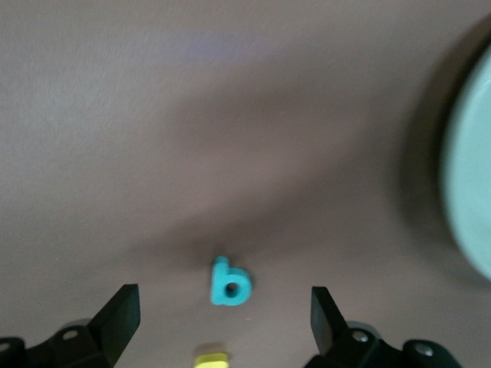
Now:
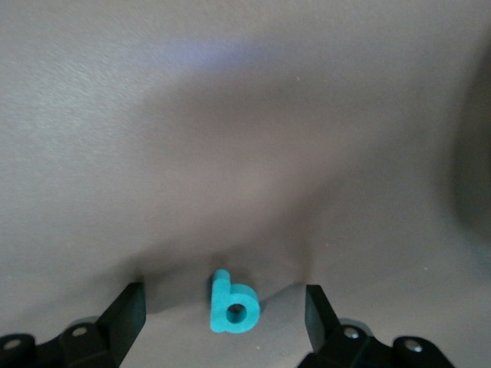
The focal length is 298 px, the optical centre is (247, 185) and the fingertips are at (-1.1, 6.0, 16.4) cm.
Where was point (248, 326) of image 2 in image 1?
[241, 300]
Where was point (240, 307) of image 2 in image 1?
[236, 285]
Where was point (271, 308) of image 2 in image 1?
[260, 287]
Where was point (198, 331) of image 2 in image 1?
[200, 302]
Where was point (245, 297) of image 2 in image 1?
[240, 278]
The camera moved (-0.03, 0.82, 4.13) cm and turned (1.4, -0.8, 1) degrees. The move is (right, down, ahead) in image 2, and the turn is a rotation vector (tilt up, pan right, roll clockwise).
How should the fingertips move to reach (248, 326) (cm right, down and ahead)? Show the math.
Match in image 1: (241, 300)
Lens distortion: small
Without the rotation = (241, 300) rotated by (-1.4, 0.8, -1) degrees = (247, 308)
Parallax in y = 308 - 326 = -18 px
Pixels from centre = 308 - 185 = 123 px
Depth = (focal length × move down - pixels from centre × move ahead) / parallax = (298 × 0.82 - 123 × 4.13) / (-18) = (244.36 - 507.99) / (-18) = -263.63 / (-18) = 14.6 cm
Right of the camera ≈ 0.0 cm
Down from the camera ≈ 7.1 cm
From the fingertips = (right, down, depth) - fingertips = (0.0, 7.1, 14.6) - (-1.1, 6.0, 16.4) = (1.1, 1.1, -1.8) cm
Between the fingers? yes
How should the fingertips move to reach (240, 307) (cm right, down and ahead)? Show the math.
Match in image 1: (236, 285)
Lens distortion: small
Without the rotation = (236, 285) rotated by (-1.4, 0.8, -1) degrees = (242, 293)
Parallax in y = 293 - 307 = -14 px
Pixels from centre = 293 - 185 = 108 px
Depth = (focal length × move down - pixels from centre × move ahead) / parallax = (298 × 0.82 - 108 × 4.13) / (-14) = (244.36 - 446.04) / (-14) = -201.68 / (-14) = 14.4 cm
Right of the camera = (x - centre x) × depth / focal length = (240 - 247) × 14.4 / 298 = -0.3 cm
Down from the camera = (y - centre y) × depth / focal length = (307 - 185) × 14.4 / 298 = 5.9 cm
From the fingertips = (right, down, depth) - fingertips = (-0.3, 5.9, 14.4) - (-1.1, 6.0, 16.4) = (0.8, -0.1, -2.0) cm
Between the fingers? yes
